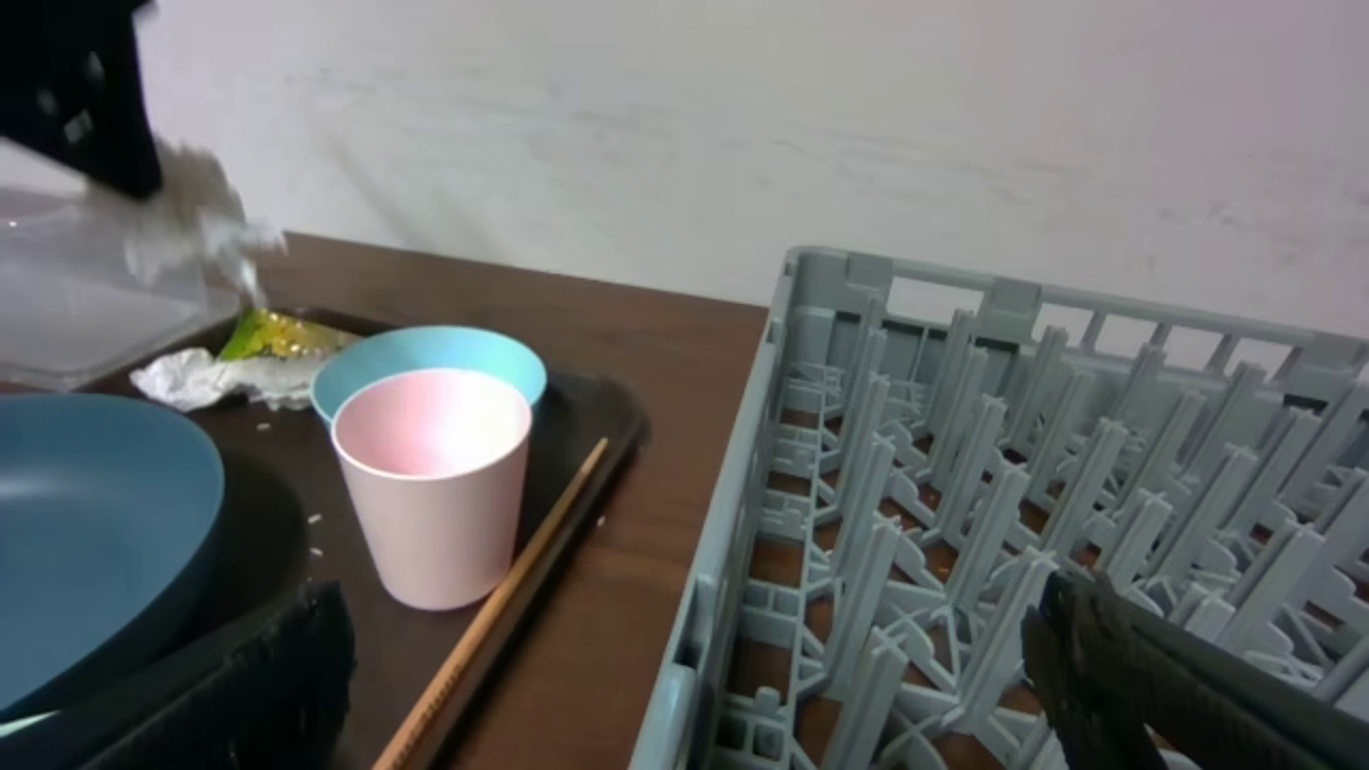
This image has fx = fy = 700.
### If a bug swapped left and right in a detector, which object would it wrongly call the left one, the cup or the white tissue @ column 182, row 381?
the cup

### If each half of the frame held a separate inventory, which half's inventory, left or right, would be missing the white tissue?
right

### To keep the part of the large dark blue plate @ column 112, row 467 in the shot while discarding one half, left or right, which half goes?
right

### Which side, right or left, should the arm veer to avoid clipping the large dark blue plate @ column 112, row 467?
right

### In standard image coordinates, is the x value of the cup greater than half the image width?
no

